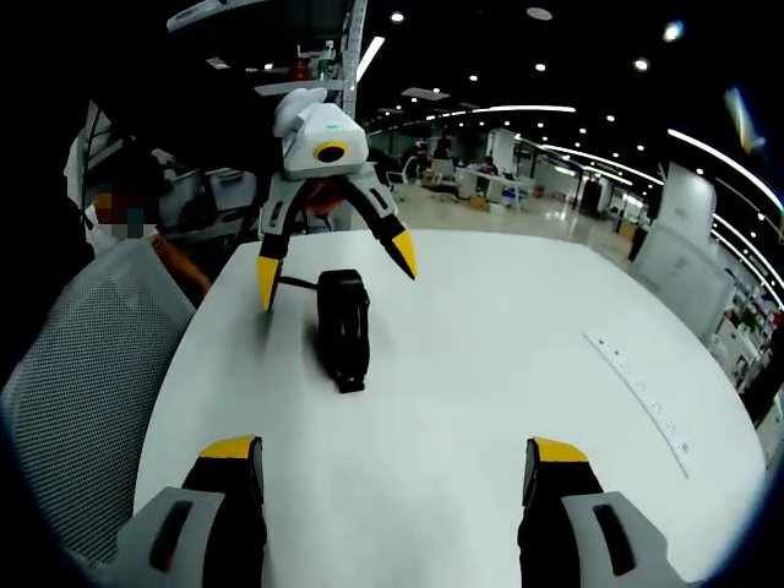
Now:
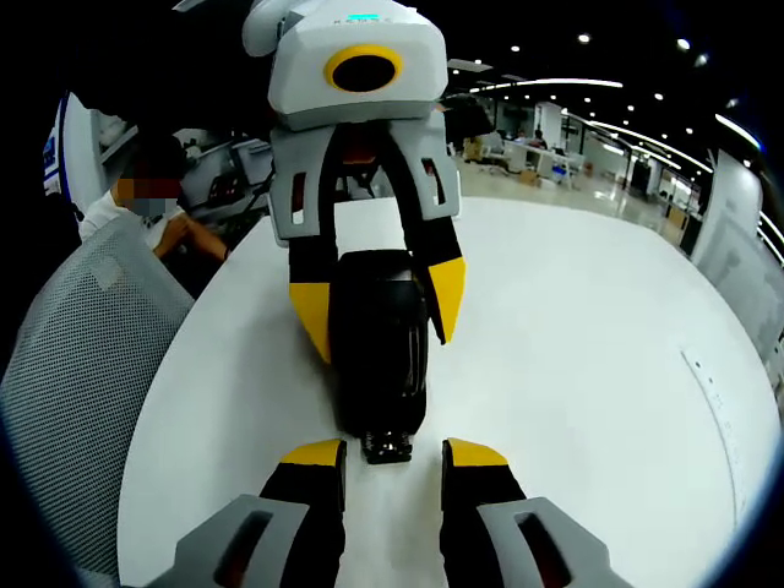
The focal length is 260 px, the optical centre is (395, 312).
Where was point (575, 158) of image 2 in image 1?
[524, 182]
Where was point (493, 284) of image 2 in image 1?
[419, 294]
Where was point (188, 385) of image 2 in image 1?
[204, 364]
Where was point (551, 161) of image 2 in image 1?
[501, 185]
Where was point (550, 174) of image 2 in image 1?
[499, 198]
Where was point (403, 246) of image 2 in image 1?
[354, 266]
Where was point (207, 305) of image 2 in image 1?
[209, 312]
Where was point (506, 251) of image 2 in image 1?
[433, 271]
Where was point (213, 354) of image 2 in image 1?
[222, 343]
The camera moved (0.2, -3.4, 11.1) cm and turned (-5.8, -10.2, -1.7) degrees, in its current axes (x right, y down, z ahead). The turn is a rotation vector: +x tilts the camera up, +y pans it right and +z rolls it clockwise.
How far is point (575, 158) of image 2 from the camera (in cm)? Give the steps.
In image 1: (524, 182)
Lens distortion: too large to triangulate
Estimated depth ≈ 317.4 cm
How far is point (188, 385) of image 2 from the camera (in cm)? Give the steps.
In image 1: (204, 364)
Lens distortion: too large to triangulate
Estimated depth ≈ 16.3 cm
